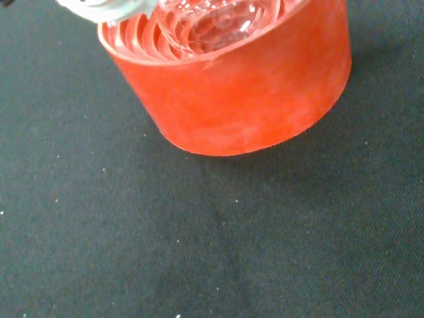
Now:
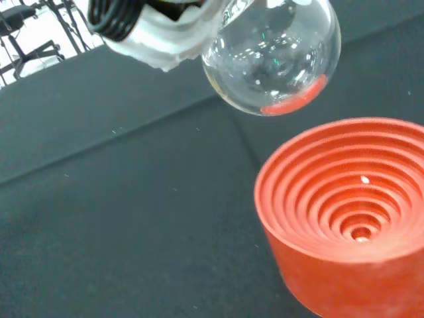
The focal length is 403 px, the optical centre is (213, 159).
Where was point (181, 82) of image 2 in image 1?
out of view
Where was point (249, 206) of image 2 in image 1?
hidden
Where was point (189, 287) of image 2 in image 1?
[56, 139]
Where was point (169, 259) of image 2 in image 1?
[39, 114]
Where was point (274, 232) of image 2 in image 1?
[107, 46]
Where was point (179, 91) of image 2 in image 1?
out of view
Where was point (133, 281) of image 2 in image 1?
out of view
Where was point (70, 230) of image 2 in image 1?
out of view
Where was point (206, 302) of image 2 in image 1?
[70, 152]
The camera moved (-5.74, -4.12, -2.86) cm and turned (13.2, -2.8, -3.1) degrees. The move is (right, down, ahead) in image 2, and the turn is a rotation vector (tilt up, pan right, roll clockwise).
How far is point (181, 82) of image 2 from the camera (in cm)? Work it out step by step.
Same point in image 1: out of view, so can't triangulate
Estimated depth ≈ 45.9 cm
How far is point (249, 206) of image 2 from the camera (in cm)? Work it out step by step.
Same point in image 1: hidden, so can't triangulate
Estimated depth ≈ 27.3 cm
